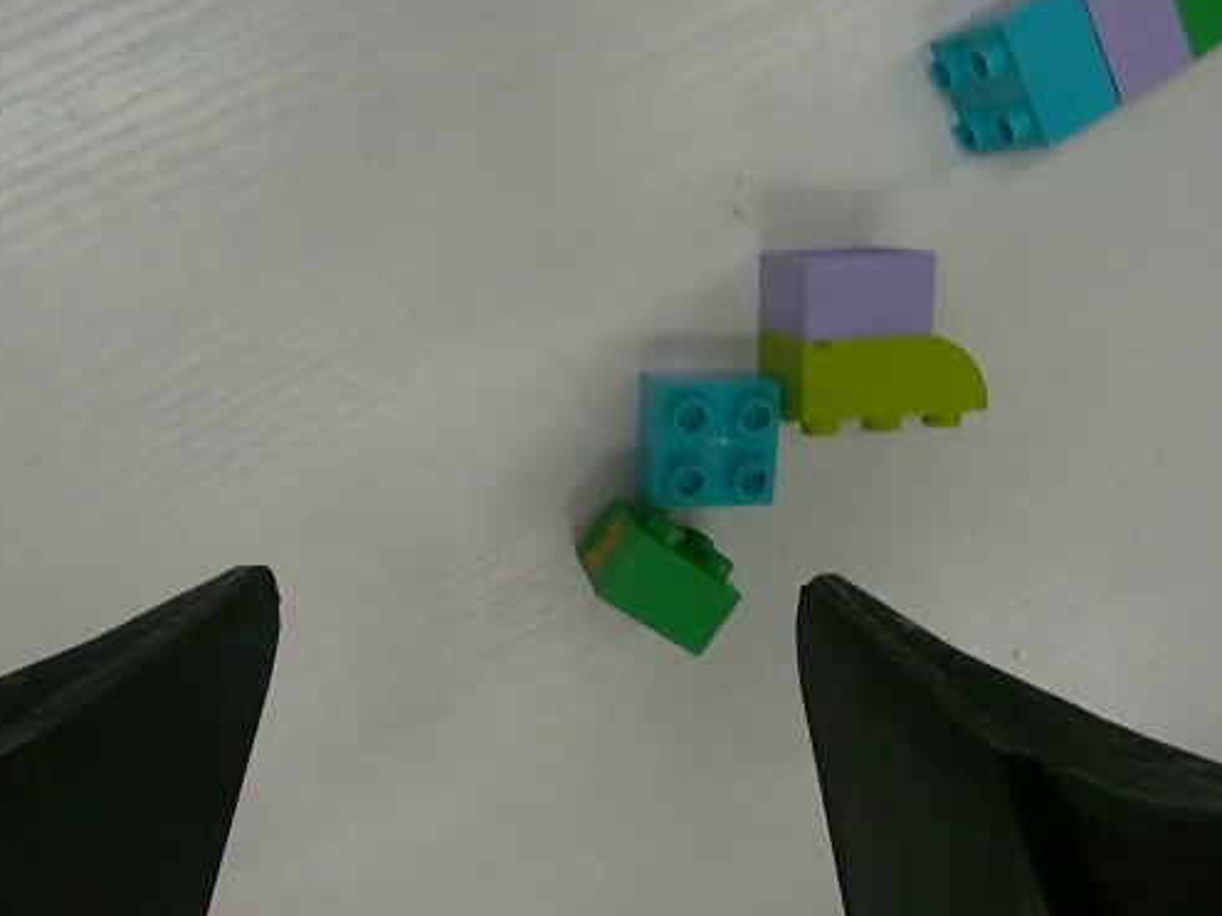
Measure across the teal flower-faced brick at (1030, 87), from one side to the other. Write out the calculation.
Actual size: about 3.1 cm
Edge pixels: (996, 18), (1057, 142)
Apparent size = sqrt((1057 - 996)^2 + (142 - 18)^2) = 138 px
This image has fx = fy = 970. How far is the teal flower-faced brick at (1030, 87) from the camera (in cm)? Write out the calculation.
Depth = focal length * actual size / apparent size = 970 * 3.1 / 138 = 21.8 cm
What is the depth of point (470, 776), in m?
0.27
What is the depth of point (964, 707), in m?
0.09
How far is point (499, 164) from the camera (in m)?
0.23
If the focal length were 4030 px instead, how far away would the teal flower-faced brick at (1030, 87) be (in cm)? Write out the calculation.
Depth = focal length * actual size / apparent size = 4030 * 3.1 / 138 = 90.5 cm
